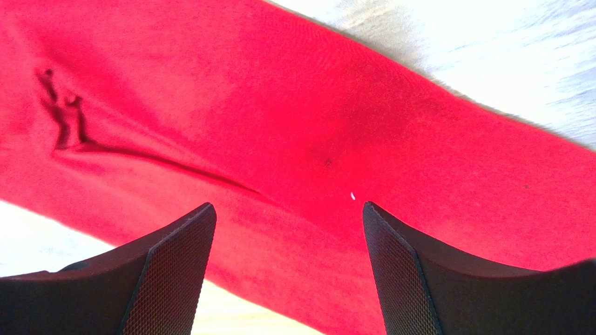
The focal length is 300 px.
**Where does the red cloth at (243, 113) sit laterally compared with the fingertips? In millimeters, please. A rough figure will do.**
30 to the left

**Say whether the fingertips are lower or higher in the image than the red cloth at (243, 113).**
lower

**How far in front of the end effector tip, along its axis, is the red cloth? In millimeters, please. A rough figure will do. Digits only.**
71

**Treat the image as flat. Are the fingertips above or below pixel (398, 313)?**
above

